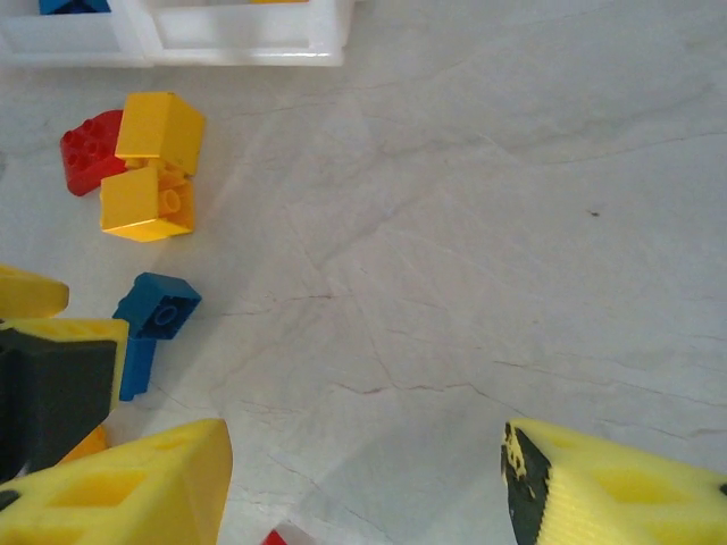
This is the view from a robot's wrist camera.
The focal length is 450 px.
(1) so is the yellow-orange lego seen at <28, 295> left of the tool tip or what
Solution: yes
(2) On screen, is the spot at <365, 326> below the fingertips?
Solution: No.
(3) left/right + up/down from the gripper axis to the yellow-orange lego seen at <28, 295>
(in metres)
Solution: To line the gripper up with the yellow-orange lego seen at <28, 295> in its own frame, it should move 0.157 m to the left and 0.028 m down.
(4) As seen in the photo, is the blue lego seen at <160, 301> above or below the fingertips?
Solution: The blue lego seen at <160, 301> appears above the fingertips in the photo.
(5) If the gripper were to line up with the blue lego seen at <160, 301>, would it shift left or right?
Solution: Should be left.
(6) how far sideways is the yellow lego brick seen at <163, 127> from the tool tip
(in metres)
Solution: 0.111 m to the left to line up with the yellow lego brick seen at <163, 127>.
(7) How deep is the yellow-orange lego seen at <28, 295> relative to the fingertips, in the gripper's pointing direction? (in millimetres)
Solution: 113 mm more.
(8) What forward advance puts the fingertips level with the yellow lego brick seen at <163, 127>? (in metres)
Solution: About 0.188 m, forward only.
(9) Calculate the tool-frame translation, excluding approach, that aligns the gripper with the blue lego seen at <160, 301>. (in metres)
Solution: The in-plane displacement from the gripper axis to the blue lego seen at <160, 301> amounts to 0.105 m to the left and 0.043 m down.
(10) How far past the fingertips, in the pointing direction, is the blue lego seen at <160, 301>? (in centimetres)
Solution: 13.3 cm.
